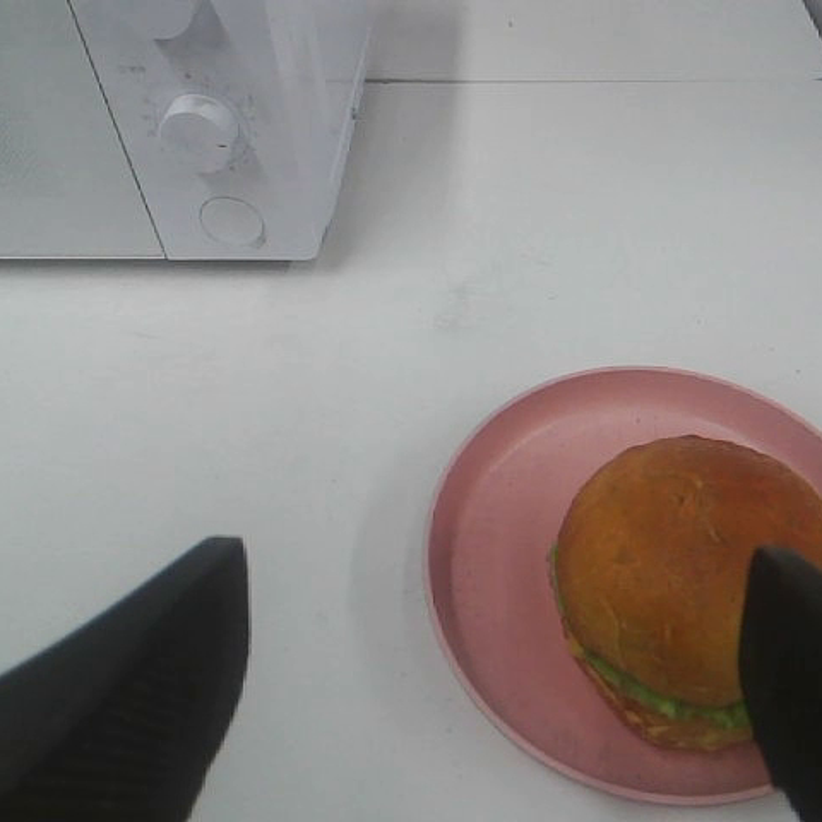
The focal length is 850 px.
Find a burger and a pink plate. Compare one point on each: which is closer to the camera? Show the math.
Burger: pixel (701, 574), depth ~ 28.6 cm
Pink plate: pixel (504, 516), depth ~ 40.6 cm
Depths: 28.6 < 40.6
Answer: burger
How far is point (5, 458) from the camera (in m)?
0.443
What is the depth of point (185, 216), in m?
0.500
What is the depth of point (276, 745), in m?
0.343
